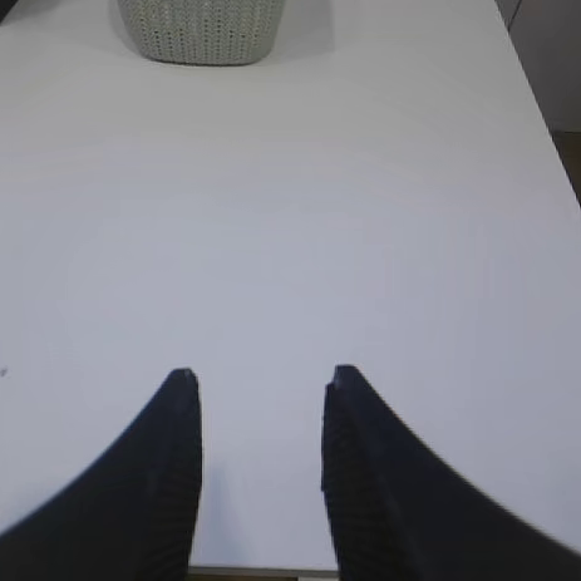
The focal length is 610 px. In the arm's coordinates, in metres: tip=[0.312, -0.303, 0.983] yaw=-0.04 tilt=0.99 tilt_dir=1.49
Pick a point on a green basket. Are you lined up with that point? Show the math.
Green basket: pixel (186, 21)
Going straight down, the gripper lands at: (226, 544)
Gap right in the image: about -0.037 m
Gap up in the image: about 0.387 m
Image right, in the arm's axes = (cos(yaw), sin(yaw)) = (cos(-0.04), sin(-0.04)) = (0.999, -0.040)
Image up, in the arm's axes = (-sin(yaw), cos(yaw)) = (0.040, 0.999)
Move = gap right * image right + gap up * image up = -0.037 * (0.999, -0.040) + 0.387 * (0.040, 0.999) = (-0.021, 0.388) m
Goal = tip + move = (0.312, -0.303) + (-0.021, 0.388) = (0.291, 0.085) m
Distance to move = sqrt((-0.021)^2 + 0.388^2) = 0.389 m
Lined up (within 0.02 m)? 0.389 >= 0.02, so no
